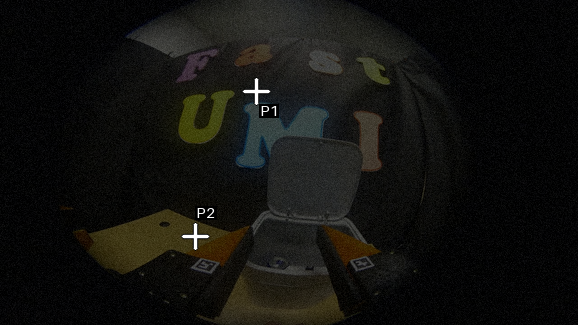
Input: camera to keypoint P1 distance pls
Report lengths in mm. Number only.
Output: 546
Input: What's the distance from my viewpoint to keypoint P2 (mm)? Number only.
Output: 436
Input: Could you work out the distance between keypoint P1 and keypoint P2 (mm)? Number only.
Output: 742
